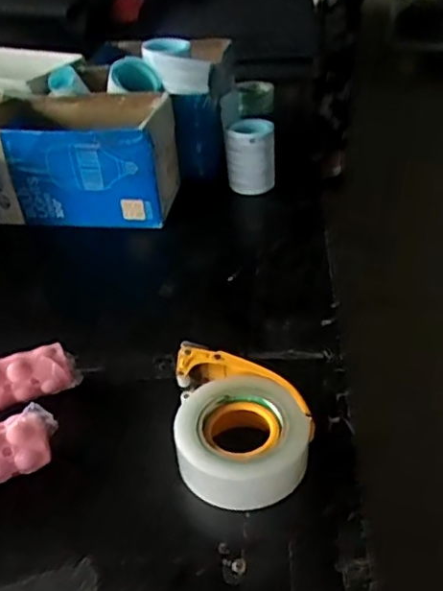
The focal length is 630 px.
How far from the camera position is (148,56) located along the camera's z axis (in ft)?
3.787

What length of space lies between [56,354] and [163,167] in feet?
1.498

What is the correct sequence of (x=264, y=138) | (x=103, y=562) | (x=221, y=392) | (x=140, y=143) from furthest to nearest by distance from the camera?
1. (x=264, y=138)
2. (x=140, y=143)
3. (x=221, y=392)
4. (x=103, y=562)

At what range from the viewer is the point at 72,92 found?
1.099 metres

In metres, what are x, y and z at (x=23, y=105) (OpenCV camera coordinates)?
(-0.343, -0.329, 1.121)

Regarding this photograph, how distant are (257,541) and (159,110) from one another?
0.745 meters

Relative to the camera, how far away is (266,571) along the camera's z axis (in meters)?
0.509

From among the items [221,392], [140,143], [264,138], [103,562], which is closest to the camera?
[103,562]

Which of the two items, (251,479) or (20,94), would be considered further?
(20,94)

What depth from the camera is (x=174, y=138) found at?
1105 mm

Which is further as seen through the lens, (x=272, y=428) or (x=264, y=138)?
(x=264, y=138)

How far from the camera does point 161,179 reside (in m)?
1.025

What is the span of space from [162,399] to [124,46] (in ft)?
3.426

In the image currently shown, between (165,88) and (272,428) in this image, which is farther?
(165,88)

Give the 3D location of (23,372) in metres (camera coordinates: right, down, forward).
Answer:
(-0.209, 0.082, 0.668)

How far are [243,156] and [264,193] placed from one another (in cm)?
7.4

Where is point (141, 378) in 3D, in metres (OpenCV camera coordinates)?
(-0.092, 0.096, 0.723)

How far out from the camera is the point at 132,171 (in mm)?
977

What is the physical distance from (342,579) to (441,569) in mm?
1878

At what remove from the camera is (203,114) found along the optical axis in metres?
1.094

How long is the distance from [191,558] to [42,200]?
0.686m

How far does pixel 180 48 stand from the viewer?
1.164 m

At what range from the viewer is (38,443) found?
0.594 meters
